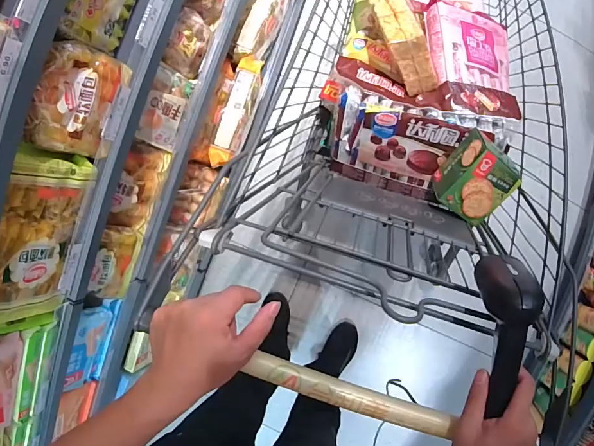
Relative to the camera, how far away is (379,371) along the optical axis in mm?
1238

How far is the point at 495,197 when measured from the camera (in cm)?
61.5

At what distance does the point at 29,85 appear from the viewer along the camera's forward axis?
0.400 metres

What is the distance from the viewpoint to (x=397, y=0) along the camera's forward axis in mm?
603

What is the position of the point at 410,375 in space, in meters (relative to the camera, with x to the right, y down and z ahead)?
(0.412, 0.498, 1.241)

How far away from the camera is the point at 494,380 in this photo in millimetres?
323

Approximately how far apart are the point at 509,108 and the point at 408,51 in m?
0.222

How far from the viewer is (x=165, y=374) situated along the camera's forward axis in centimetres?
33.5

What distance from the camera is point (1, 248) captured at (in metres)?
0.484

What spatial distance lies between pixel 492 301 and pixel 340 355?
3.205 ft

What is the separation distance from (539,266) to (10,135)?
2.484 feet

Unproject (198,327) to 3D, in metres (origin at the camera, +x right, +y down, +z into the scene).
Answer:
(-0.084, 0.092, 0.331)

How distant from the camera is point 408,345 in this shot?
48.17 inches

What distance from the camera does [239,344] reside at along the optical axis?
0.348 m

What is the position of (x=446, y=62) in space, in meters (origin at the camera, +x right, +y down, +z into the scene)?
(0.289, -0.283, 0.643)
